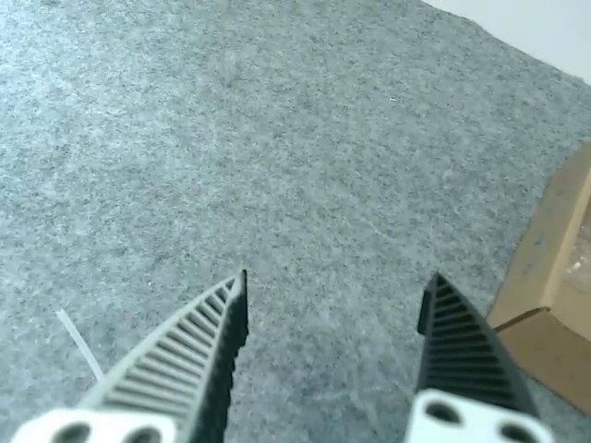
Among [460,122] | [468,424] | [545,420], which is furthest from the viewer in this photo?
[460,122]

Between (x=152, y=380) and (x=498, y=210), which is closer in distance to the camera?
(x=152, y=380)

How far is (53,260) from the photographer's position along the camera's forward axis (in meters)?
0.195

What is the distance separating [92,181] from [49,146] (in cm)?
3.2

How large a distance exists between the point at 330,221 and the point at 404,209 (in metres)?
0.045

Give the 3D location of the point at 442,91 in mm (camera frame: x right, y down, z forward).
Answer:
(100, -90, 282)

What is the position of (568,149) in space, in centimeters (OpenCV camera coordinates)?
(18.0, -5.0, 27.4)

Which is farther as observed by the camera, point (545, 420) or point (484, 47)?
point (484, 47)

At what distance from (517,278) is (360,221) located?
82 millimetres

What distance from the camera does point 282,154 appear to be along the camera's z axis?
23.9 cm

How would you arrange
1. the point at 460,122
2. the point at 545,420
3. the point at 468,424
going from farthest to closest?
the point at 460,122, the point at 545,420, the point at 468,424

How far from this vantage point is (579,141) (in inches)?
11.00

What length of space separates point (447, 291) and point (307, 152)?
141 mm

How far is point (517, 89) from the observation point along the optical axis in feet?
0.964

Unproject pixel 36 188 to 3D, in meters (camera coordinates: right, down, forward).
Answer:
(-0.129, -0.019, 0.209)

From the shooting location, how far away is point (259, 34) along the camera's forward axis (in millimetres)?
281

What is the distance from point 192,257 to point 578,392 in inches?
7.47

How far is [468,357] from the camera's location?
9.4 centimetres

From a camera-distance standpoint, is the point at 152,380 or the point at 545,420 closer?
the point at 152,380

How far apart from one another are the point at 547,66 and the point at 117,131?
12.13 inches

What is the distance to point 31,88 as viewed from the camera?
9.28 inches

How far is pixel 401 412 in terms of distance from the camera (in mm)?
186

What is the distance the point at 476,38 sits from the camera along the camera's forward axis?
31.8 centimetres
